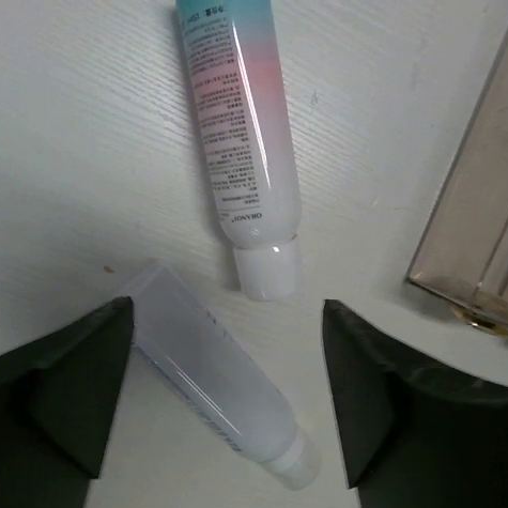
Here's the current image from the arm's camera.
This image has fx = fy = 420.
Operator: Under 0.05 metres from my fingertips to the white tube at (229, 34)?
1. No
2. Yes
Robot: 1. No
